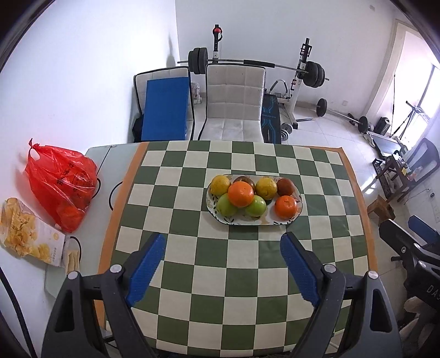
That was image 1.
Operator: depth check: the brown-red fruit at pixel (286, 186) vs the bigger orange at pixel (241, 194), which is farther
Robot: Out of the brown-red fruit at pixel (286, 186) and the bigger orange at pixel (241, 194), the one further from the camera is the brown-red fruit.
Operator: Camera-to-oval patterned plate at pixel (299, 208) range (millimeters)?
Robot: Measured from the camera, the oval patterned plate at pixel (299, 208) is 428 millimetres away.
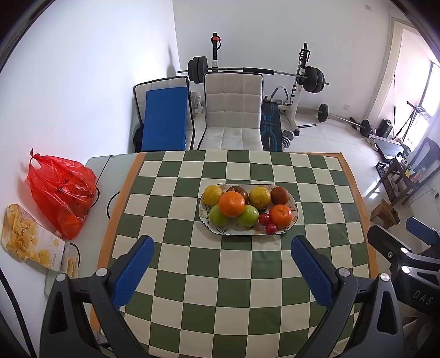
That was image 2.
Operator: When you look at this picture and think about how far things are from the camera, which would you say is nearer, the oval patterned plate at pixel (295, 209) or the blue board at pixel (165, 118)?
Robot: From the camera's viewpoint, the closer of the oval patterned plate at pixel (295, 209) and the blue board at pixel (165, 118) is the oval patterned plate.
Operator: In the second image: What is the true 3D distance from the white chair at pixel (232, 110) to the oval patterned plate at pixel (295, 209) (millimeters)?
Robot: The 3D distance between the white chair at pixel (232, 110) and the oval patterned plate at pixel (295, 209) comes to 866 millimetres.
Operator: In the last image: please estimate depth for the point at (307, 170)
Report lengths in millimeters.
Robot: From where the picture was taken, the point at (307, 170) is about 540 millimetres away.
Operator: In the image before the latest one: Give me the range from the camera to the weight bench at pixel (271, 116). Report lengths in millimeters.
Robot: The weight bench at pixel (271, 116) has a depth from the camera of 1575 millimetres.
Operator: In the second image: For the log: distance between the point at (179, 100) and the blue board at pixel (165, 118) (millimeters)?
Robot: Taking depth into account, the point at (179, 100) and the blue board at pixel (165, 118) are 144 millimetres apart.
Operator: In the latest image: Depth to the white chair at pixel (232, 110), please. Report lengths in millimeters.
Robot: The camera is separated from the white chair at pixel (232, 110) by 1061 millimetres.
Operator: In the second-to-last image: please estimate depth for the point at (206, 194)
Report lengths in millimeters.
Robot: The depth at the point at (206, 194) is 442 millimetres.
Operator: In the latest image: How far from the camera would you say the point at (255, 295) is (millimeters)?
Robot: Seen from the camera, the point at (255, 295) lies at a depth of 328 millimetres.
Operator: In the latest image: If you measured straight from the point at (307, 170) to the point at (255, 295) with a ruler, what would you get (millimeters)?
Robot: Between the point at (307, 170) and the point at (255, 295), the distance is 438 millimetres.
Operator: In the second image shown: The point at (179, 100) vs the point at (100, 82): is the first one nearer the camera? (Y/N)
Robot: N
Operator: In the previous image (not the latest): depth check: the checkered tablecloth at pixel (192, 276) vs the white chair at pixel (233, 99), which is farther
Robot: Out of the checkered tablecloth at pixel (192, 276) and the white chair at pixel (233, 99), the one further from the camera is the white chair.
